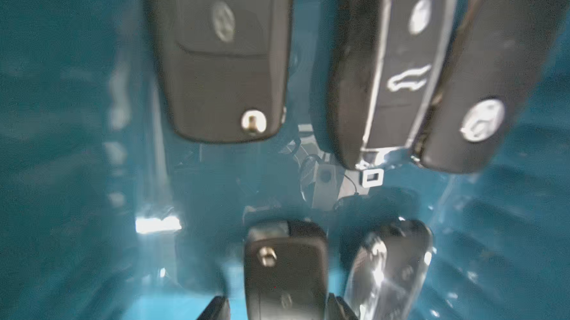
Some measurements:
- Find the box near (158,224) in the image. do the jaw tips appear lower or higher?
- lower
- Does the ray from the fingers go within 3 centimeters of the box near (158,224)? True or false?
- false
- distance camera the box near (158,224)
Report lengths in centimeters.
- 8.1 centimeters
